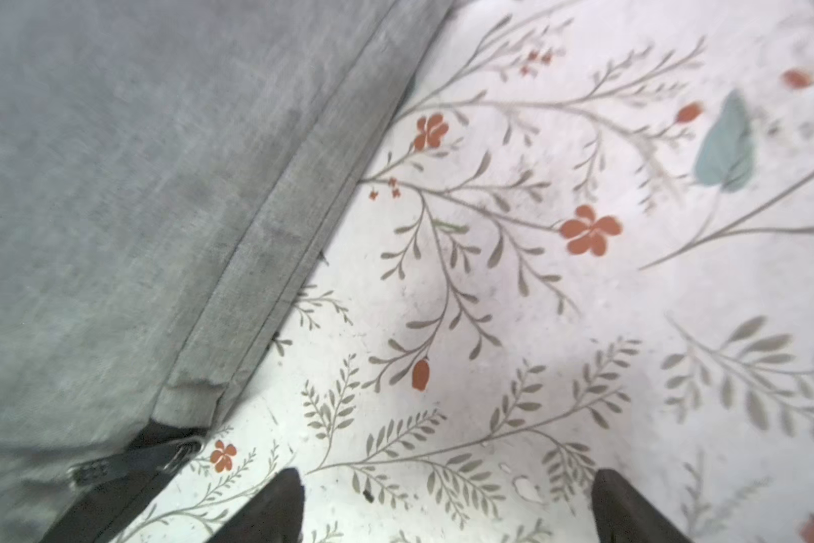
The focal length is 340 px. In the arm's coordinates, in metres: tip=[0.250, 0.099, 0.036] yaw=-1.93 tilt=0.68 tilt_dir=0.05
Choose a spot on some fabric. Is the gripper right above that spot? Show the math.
Fabric: pixel (670, 165)
Spot straight below the gripper: (475, 462)
Error right in the image ≈ 0.069 m
Error up in the image ≈ 0.097 m
Image right, in the arm's axes = (cos(yaw), sin(yaw)) = (cos(-1.93), sin(-1.93)) = (-0.352, -0.936)
Image up, in the arm's axes = (-sin(yaw), cos(yaw)) = (0.936, -0.352)
Move = error right × image right + error up × image up = 0.069 × (-0.352, -0.936) + 0.097 × (0.936, -0.352) = (0.067, -0.099) m
Target = tip + move = (0.250, 0.099) + (0.067, -0.099) = (0.317, 0.000) m
Distance to move = √(0.067² + (-0.099)²) = 0.120 m
Lined up (within 0.02 m)? 0.120 ≥ 0.02, so no
